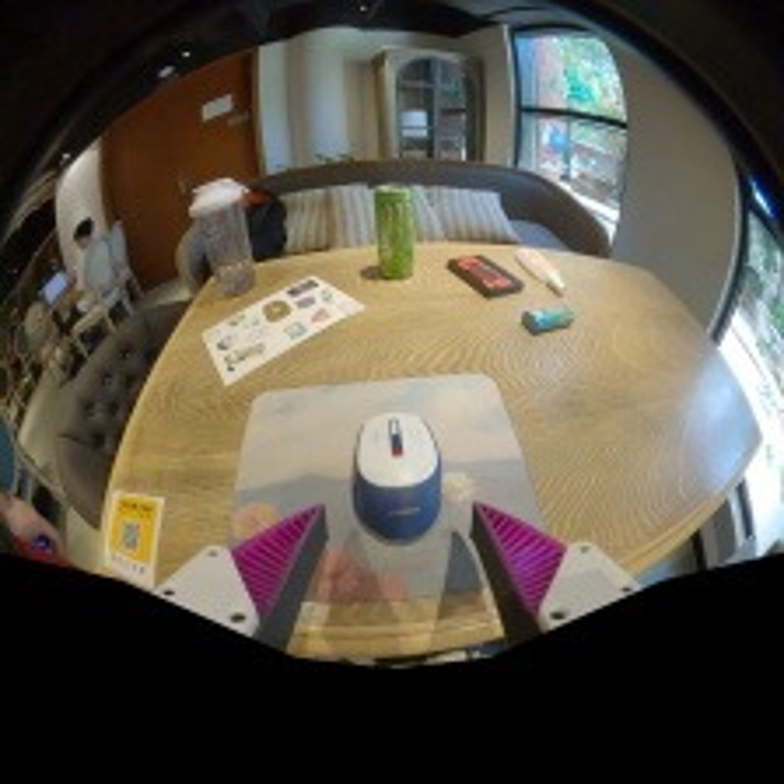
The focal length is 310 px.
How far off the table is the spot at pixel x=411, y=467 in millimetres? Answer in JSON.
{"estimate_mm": 46}
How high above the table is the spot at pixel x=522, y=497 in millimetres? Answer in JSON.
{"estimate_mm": 0}
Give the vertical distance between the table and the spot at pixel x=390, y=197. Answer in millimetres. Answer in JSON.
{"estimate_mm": 140}
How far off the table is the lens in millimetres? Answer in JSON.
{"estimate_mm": 236}
